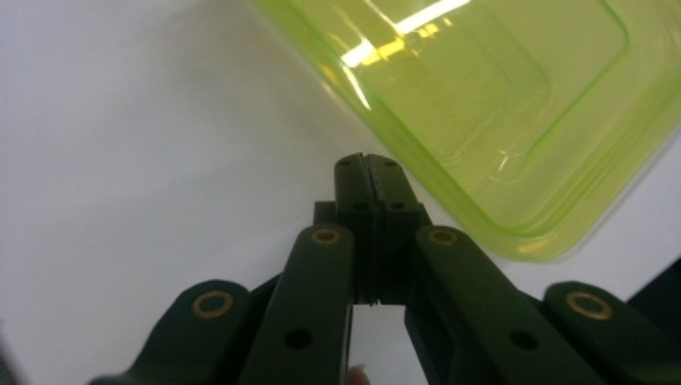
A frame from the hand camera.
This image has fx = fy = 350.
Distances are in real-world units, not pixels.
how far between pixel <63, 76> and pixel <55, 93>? About 0.7 centimetres.
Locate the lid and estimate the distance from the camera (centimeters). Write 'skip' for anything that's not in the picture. <498, 103>, 17.0 centimetres
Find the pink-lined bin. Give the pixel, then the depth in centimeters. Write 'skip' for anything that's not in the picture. skip
